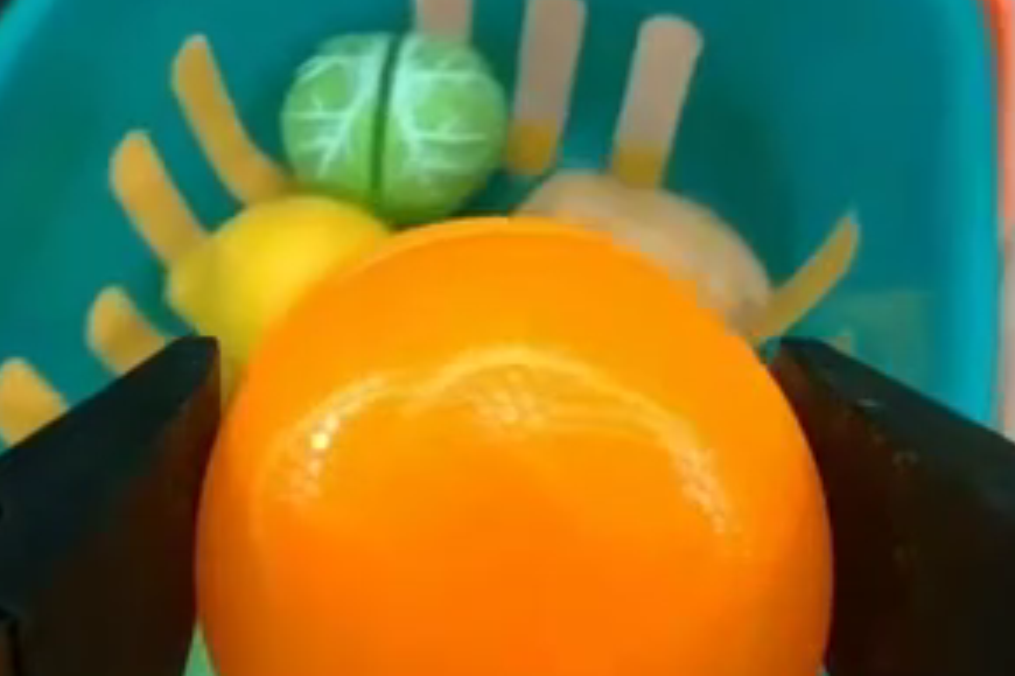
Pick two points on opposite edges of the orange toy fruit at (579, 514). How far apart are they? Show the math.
True size ≈ 4.5 cm
Opposite edges: (204, 514), (824, 514)
Size in the image = 824 − 204 = 620 px
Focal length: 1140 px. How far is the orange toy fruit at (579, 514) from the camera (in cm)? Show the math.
Distance from the camera = focal length × true size / size in the image = 1140 × 4.5 / 620 = 8.3 cm
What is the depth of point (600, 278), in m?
0.087
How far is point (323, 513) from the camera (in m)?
0.079
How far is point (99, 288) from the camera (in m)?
0.231
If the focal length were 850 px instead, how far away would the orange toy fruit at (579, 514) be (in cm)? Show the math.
Distance from the camera = focal length × true size / size in the image = 850 × 4.5 / 620 = 6.2 cm
